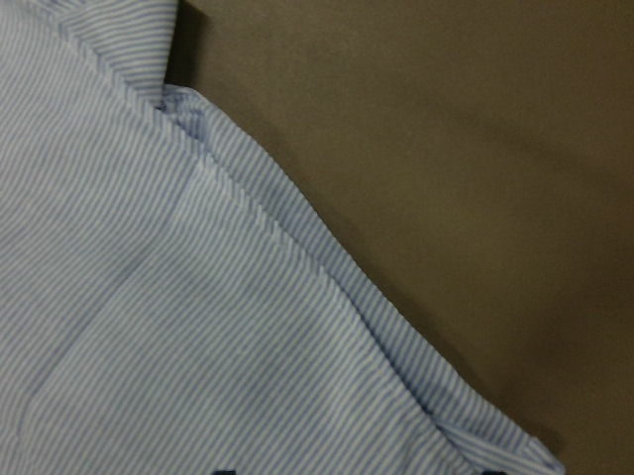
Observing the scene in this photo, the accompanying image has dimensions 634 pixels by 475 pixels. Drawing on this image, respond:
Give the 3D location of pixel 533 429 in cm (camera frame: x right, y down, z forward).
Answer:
(6.9, 6.2, 14.6)

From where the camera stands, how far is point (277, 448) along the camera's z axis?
0.148 m

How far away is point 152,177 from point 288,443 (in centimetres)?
10.6

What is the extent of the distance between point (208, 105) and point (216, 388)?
0.331 ft

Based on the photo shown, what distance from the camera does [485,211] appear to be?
0.494 feet

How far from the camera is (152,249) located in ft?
0.556

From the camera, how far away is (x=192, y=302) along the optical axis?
16.2 centimetres

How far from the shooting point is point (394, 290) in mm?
157

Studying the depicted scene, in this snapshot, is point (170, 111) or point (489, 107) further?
point (170, 111)

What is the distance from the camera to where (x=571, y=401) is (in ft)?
0.473

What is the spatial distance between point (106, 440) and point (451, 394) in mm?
116

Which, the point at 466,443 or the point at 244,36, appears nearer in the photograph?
the point at 466,443

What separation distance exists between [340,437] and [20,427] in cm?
11.7

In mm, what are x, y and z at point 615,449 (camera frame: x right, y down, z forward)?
(92, 66, 141)

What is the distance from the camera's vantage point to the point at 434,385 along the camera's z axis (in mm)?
148

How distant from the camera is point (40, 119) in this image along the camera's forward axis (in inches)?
7.24

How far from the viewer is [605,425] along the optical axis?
142 millimetres

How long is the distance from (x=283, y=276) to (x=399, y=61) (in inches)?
3.31

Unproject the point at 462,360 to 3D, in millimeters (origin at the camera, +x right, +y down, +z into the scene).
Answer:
(48, 41, 152)
